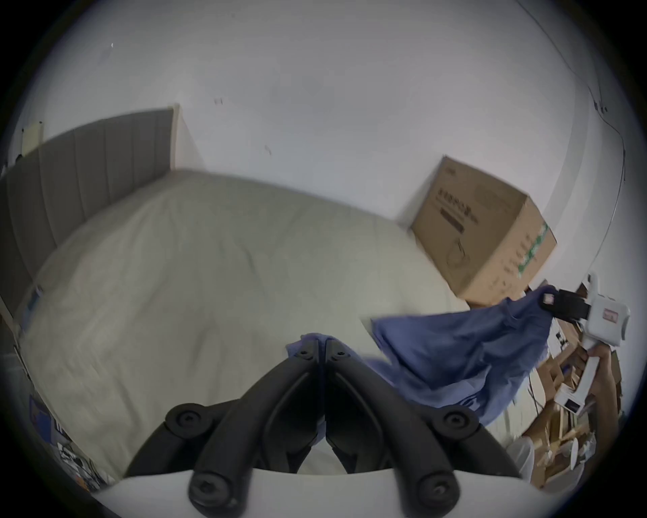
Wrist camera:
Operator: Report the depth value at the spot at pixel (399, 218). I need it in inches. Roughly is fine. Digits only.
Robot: 44
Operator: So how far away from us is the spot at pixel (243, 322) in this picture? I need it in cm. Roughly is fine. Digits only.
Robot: 34
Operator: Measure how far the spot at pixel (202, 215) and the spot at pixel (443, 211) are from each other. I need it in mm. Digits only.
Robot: 1069
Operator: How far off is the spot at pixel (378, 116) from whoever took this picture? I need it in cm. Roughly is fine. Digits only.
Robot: 76
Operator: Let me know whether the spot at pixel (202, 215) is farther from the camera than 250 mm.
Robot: yes
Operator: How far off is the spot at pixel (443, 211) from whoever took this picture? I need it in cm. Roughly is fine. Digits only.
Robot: 84
